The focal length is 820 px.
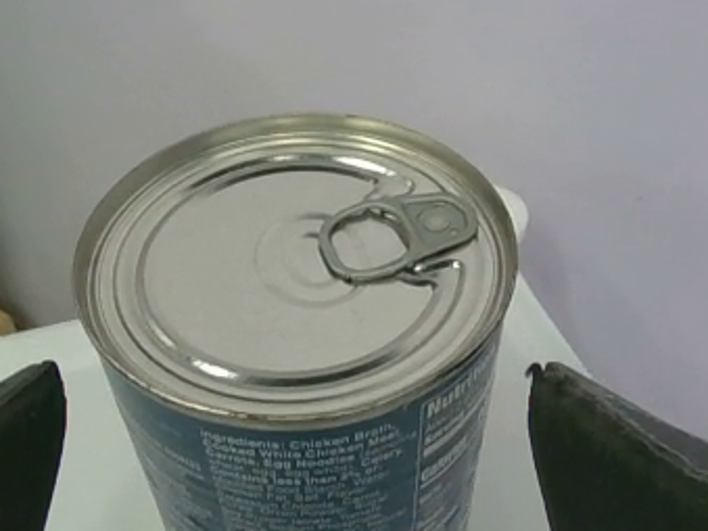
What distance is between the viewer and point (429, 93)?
343 mm

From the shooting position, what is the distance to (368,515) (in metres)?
0.156

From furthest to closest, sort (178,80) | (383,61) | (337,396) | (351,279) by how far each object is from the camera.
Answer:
1. (178,80)
2. (383,61)
3. (351,279)
4. (337,396)

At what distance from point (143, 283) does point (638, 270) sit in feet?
0.809

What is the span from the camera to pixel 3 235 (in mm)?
600

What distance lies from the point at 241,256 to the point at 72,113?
34.8cm

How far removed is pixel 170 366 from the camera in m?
0.140

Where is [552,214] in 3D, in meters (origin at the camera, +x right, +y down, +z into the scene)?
(0.082, -0.021, 0.347)

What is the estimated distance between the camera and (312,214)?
0.559 ft

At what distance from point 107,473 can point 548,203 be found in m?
0.207

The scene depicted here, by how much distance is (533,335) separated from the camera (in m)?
0.278

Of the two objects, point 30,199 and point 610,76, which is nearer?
point 610,76

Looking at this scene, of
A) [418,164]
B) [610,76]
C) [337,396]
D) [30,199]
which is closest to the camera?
[337,396]

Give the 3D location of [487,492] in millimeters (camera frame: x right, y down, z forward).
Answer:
(39, 66, 238)

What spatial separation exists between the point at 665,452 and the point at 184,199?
4.27 inches

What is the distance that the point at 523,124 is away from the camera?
0.330 meters

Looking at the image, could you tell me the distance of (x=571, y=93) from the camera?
31.3cm

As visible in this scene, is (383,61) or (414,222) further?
(383,61)

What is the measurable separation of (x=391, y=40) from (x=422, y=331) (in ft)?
0.710

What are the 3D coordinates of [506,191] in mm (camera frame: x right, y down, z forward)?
(60, -29, 331)

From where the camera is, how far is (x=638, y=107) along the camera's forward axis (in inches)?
11.99

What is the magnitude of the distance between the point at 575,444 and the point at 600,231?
23.0 cm
